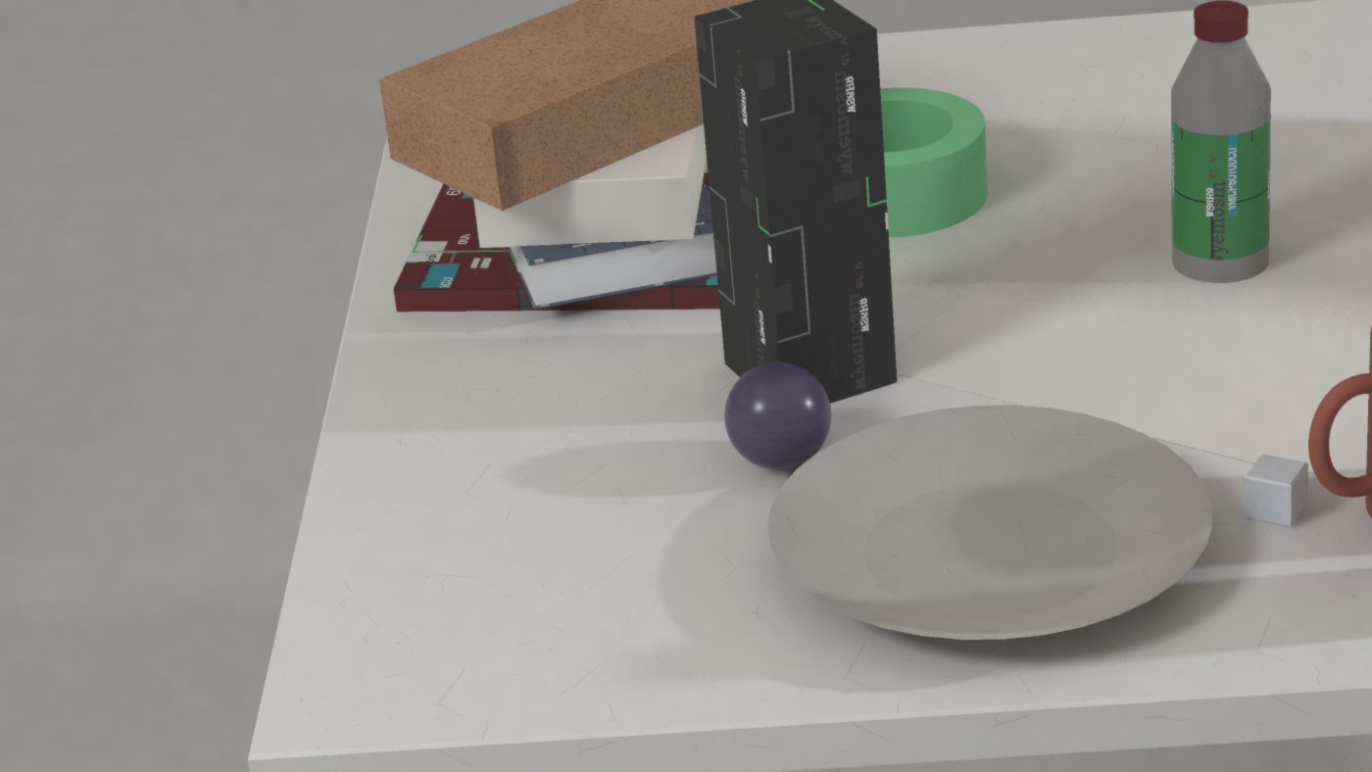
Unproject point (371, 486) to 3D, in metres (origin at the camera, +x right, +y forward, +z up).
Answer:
(-0.169, 1.635, -0.054)

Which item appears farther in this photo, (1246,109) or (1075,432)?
(1246,109)

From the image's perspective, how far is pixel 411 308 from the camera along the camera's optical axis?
1.809m

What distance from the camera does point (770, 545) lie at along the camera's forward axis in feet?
4.941

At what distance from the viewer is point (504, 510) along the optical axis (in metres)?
1.602

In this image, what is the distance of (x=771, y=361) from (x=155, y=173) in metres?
2.497

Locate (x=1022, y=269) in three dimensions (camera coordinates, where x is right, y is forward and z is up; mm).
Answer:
(198, 1791, 68)

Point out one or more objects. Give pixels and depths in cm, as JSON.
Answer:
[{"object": "bottle", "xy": [1220, 152], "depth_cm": 171.5}, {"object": "ball", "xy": [777, 415], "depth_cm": 157.9}]

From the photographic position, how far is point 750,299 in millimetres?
1657

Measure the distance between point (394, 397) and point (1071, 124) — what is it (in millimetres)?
510

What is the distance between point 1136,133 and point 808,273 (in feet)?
1.304

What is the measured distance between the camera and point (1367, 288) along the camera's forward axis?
5.692 feet

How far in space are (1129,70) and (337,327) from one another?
1.721 meters

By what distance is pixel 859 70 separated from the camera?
158.9 cm

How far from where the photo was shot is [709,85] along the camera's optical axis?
1625mm

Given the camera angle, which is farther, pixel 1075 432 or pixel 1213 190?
pixel 1213 190

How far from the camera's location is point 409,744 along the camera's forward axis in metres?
1.425

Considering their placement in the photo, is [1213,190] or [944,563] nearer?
[944,563]
